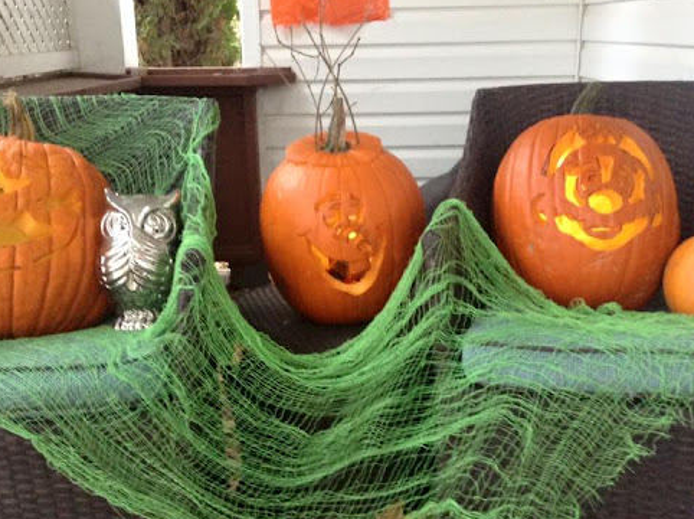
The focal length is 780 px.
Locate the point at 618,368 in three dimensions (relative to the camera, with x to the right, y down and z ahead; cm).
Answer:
(47, 19, 136)

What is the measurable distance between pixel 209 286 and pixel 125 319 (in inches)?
10.7

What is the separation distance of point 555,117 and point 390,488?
1.06 metres

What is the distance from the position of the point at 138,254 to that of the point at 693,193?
1.40 meters

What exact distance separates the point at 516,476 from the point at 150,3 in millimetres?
4185

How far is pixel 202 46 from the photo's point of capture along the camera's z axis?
4.91 metres

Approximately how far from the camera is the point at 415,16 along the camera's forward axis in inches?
130

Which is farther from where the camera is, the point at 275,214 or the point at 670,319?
the point at 275,214

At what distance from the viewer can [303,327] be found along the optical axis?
215 centimetres

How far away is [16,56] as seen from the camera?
304 centimetres

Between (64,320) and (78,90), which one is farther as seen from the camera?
(78,90)

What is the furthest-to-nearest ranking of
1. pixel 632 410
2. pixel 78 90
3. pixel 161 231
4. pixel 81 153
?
pixel 78 90 > pixel 81 153 > pixel 161 231 > pixel 632 410

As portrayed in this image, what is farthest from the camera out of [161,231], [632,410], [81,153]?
[81,153]

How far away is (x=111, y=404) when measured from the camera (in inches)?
53.2

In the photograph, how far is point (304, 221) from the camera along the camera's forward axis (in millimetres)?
2002

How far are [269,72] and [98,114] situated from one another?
1339 millimetres

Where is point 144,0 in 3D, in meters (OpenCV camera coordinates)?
(-1.26, -1.60, 4.85)

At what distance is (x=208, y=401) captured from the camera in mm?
1495

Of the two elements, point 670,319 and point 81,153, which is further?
point 81,153

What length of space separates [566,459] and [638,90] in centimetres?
114

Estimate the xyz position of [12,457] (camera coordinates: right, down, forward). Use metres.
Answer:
(-0.60, 0.35, 1.37)

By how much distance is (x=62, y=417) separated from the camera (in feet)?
4.36

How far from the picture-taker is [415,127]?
11.3ft
